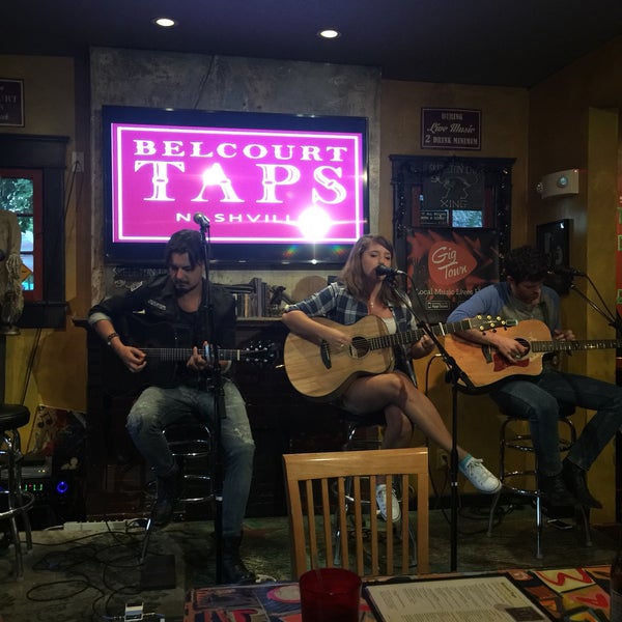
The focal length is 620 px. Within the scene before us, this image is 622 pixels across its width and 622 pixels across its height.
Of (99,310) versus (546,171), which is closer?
(99,310)

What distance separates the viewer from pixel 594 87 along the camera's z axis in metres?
3.48

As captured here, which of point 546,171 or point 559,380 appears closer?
point 559,380

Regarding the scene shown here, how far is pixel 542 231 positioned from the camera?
3924mm

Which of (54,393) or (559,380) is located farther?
(54,393)

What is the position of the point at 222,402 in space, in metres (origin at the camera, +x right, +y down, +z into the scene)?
(-0.35, 0.36, 2.42)

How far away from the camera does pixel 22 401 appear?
12.0 feet

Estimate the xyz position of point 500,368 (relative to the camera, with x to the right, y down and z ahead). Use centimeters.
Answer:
(90, 27, 296)

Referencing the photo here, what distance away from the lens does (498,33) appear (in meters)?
3.30

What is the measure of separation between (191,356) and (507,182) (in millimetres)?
2474

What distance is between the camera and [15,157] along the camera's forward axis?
362cm

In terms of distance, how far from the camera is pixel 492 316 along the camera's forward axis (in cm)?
310

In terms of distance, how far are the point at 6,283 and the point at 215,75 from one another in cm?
165

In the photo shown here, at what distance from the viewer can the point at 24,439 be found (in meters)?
3.67

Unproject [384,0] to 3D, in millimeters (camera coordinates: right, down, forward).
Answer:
(345, -1464, 2934)

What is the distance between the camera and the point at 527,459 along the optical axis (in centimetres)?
402

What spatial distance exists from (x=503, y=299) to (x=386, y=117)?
1.52 m

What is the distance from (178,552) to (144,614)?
856 mm

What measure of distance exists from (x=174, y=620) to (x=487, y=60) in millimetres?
3509

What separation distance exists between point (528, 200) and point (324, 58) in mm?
1641

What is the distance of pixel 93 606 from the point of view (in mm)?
2404
